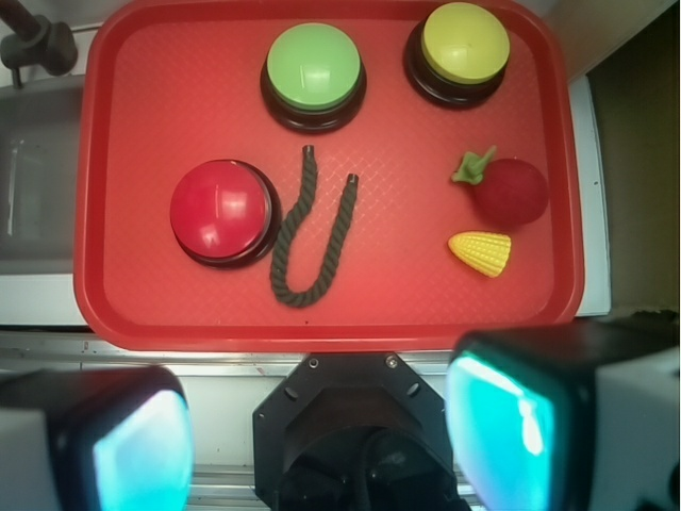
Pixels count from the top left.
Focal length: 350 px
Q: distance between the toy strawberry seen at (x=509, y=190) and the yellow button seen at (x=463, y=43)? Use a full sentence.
The direct distance between the toy strawberry seen at (x=509, y=190) and the yellow button seen at (x=463, y=43) works out to 11.9 cm.
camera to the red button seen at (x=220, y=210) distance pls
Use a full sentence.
The depth at the red button seen at (x=220, y=210) is 25.2 cm.
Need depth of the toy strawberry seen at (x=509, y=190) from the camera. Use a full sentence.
Relative to the camera, the toy strawberry seen at (x=509, y=190) sits at a depth of 25.9 cm.
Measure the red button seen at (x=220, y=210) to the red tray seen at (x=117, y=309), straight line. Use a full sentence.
Measured in 3D, the distance from the red button seen at (x=220, y=210) to the red tray seen at (x=117, y=309) is 12.4 cm.
